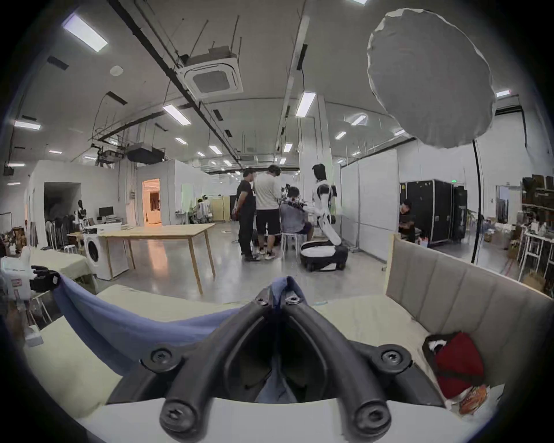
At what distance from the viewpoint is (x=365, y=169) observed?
260.7 centimetres

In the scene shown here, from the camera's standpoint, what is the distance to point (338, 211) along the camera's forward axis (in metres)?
3.756

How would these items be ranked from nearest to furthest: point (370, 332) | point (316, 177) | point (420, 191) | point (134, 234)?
point (370, 332), point (134, 234), point (316, 177), point (420, 191)

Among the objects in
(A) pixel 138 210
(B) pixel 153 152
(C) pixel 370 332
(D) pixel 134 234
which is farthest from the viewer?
(A) pixel 138 210

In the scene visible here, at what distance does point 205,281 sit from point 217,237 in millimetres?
2965

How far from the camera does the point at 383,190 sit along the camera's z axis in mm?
2216

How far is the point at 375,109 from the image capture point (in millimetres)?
5081

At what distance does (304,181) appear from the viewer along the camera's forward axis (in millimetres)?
5626

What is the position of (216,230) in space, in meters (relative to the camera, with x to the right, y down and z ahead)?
(-2.351, 0.330, 6.086)

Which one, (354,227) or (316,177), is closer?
(316,177)

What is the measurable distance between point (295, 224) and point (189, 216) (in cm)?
561.2

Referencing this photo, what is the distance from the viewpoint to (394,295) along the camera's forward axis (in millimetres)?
722

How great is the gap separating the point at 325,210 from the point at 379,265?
4.256ft

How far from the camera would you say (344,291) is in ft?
5.512

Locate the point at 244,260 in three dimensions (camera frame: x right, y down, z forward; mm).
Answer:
(-595, 709, 2906)

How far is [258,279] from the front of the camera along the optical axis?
2140mm

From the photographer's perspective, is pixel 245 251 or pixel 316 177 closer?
pixel 316 177

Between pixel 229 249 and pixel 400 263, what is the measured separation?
3.409 metres

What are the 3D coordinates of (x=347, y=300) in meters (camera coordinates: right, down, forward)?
(0.407, 0.456, 0.822)

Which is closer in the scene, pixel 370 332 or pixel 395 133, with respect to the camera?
pixel 370 332

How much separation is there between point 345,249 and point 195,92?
390.1 centimetres

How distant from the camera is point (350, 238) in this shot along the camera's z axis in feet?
10.827

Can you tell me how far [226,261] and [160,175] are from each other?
18.884 ft
